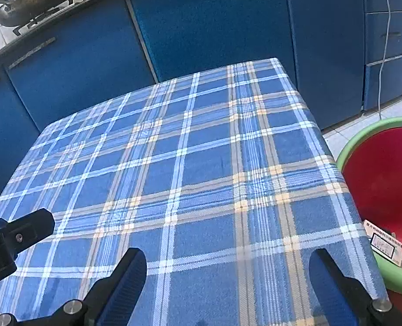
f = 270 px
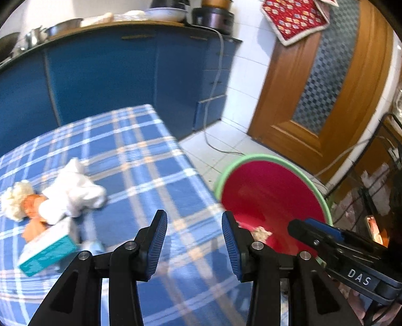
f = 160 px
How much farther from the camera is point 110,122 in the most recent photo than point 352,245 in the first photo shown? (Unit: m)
0.13 m

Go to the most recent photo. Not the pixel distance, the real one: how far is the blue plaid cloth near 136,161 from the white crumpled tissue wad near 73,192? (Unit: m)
0.11 m

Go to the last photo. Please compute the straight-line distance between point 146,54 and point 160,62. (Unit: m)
0.09 m

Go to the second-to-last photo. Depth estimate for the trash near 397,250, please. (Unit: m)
0.33 m

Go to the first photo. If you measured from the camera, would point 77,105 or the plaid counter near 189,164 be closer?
The plaid counter near 189,164

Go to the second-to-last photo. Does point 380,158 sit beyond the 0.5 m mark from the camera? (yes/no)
No

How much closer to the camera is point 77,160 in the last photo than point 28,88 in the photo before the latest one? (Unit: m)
0.43 m

